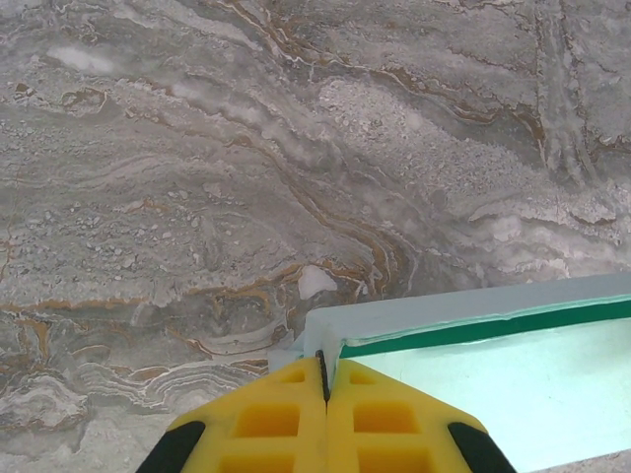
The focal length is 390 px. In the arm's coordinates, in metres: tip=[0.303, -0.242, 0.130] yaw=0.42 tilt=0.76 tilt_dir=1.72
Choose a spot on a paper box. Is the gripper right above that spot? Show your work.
Paper box: at (494, 383)
Going straight down, the gripper lands at: (272, 365)
Error right in the picture ≈ 0.065 m
Error up in the picture ≈ -0.005 m
Picture right, in the arm's axes = (cos(yaw), sin(yaw)) = (cos(0.42), sin(0.42)) = (0.913, 0.408)
Picture up, in the arm's axes = (-sin(yaw), cos(yaw)) = (-0.408, 0.913)
Move = error right * picture right + error up * picture up = 0.065 * (0.913, 0.408) + (-0.005) * (-0.408, 0.913) = (0.061, 0.022) m
Target = tip + move = (0.303, -0.242) + (0.061, 0.022) = (0.364, -0.220) m
Length of the move = sqrt(0.061^2 + 0.022^2) = 0.065 m
Lined up (within 0.02 m)? 0.065 >= 0.02, so no
